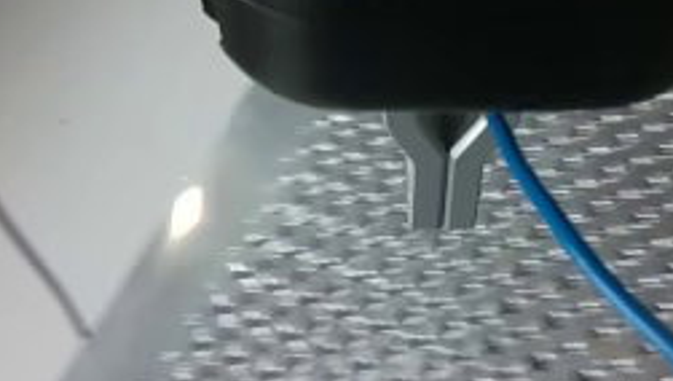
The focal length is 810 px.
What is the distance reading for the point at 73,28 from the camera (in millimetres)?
556

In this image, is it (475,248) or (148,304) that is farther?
(148,304)

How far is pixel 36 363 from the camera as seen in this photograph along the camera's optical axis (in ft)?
1.367

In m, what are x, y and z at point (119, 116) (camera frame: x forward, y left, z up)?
(0.497, 0.130, 0.044)

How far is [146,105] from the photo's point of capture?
1.625ft

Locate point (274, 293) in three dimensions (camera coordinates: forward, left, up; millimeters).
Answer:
(397, 30, -50)

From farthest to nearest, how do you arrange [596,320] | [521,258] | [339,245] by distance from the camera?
[339,245]
[521,258]
[596,320]

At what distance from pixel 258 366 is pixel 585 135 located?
7.56 inches

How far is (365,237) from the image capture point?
1.309 ft

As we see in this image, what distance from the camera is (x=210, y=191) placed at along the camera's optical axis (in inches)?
17.49

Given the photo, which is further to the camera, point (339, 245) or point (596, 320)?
point (339, 245)

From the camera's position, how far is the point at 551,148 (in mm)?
395

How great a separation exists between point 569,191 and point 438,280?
75 mm

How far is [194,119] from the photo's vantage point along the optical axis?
480 millimetres

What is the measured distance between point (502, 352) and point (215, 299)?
0.472 ft

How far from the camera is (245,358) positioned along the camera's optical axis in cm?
38.3

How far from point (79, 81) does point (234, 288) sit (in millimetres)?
200

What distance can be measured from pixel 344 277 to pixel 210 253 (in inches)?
2.99

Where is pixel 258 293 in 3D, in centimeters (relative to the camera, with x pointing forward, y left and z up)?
(40.0, 3.8, -5.0)

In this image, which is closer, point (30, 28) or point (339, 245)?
point (339, 245)

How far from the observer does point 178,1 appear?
0.544 metres

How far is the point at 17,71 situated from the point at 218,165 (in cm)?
18.4

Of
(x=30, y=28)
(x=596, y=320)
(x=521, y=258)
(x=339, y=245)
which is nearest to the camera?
(x=596, y=320)
